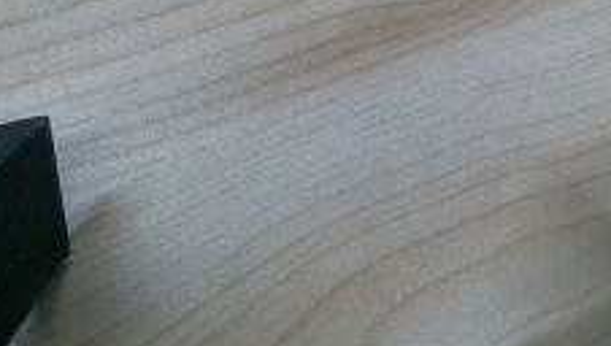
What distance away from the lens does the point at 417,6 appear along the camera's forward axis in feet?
0.371

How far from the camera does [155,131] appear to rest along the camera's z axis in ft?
0.337

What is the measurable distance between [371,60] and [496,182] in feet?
0.102

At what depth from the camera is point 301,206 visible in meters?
0.098

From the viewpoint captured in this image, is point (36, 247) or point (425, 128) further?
point (425, 128)

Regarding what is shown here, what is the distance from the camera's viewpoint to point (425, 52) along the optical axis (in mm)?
109

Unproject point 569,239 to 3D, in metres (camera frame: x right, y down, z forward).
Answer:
(0.043, 0.011, 0.097)

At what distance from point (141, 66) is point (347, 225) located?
4.8 cm

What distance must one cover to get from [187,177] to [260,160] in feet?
0.042

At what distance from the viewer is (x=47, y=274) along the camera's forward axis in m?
0.086

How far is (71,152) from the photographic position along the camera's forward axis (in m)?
0.101

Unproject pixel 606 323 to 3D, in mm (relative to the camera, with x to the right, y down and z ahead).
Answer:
(47, 23, 92)

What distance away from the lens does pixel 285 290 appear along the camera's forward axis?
9.3 cm

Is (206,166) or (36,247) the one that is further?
(206,166)

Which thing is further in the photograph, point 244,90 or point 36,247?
point 244,90

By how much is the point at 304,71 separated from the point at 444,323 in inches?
1.95

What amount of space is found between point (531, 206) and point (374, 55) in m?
0.038

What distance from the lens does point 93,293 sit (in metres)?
0.093

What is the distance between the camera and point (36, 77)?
0.348 feet

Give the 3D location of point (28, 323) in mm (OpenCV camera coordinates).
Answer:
(-43, 23, 91)
